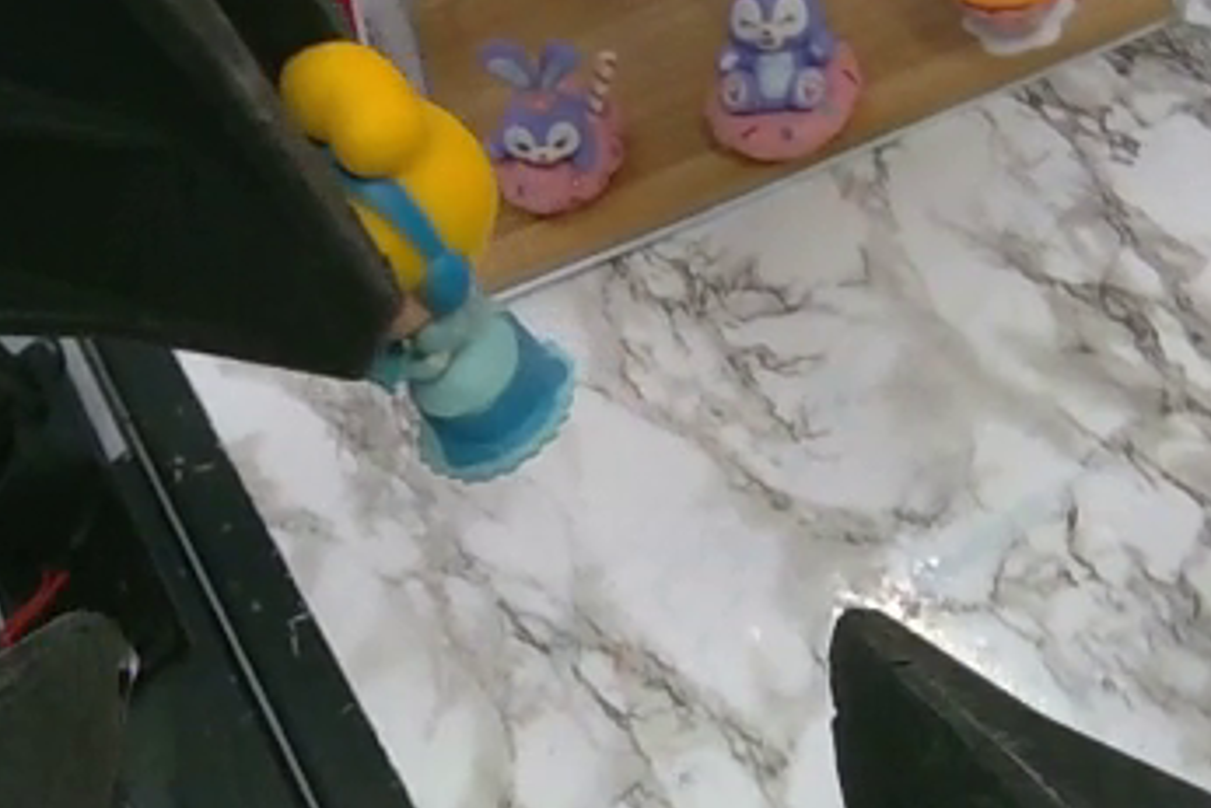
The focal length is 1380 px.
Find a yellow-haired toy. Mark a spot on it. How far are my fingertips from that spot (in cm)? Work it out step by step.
Where the fingertips would meet: pixel (470, 640), depth ≈ 14.9 cm
Yellow-haired toy: pixel (491, 390), depth ≈ 17.2 cm
Ahead = object depth - fingertip depth = 17.2 - 14.9 = 2.3 cm
Right of the fingertips ≈ 0.2 cm
Down from the fingertips ≈ -2.8 cm
Straight-line distance = √(ahead² + right² + down²) = √(2.3² + 0.2² + (-2.8)²) = 3.6 cm
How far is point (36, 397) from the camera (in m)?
0.593
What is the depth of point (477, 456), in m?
0.177
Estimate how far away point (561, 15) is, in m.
0.628
